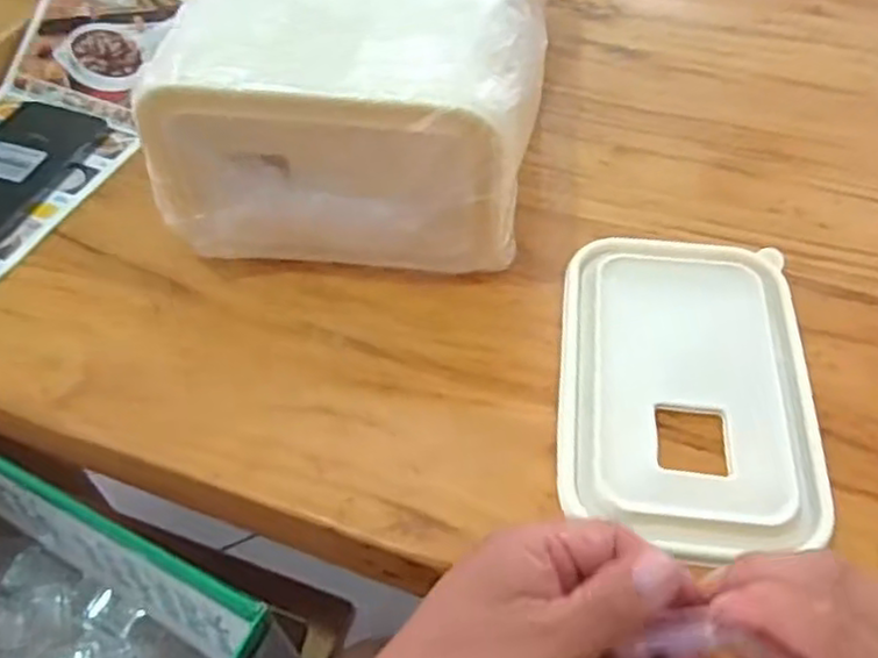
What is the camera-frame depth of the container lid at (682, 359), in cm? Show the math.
Edges: (694, 243), (694, 562)
Real size parallel to the image plane ≈ 17.7 cm
Size in pixels = 562 - 243 = 319 px
Focal length ≈ 780 px
Depth = focal length × real size / size in pixels = 780 × 17.7 / 319 = 43.3 cm
